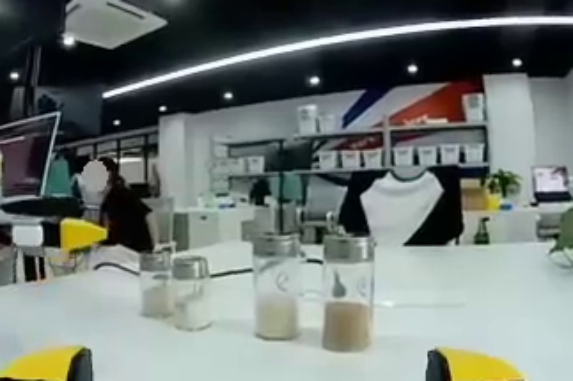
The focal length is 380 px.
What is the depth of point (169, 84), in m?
5.214
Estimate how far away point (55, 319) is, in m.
0.439
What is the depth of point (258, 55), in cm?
405.8
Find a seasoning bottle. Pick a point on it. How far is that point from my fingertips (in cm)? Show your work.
Where the fingertips would meet: pixel (290, 338), depth ≈ 12.8 cm
Seasoning bottle: pixel (346, 282), depth ≈ 36.5 cm
Ahead = object depth - fingertip depth = 36.5 - 12.8 = 23.7 cm
Right of the fingertips ≈ 7.7 cm
Down from the fingertips ≈ 4.3 cm
Total distance = √(ahead² + right² + down²) = √(23.7² + 7.7² + 4.3²) = 25.3 cm
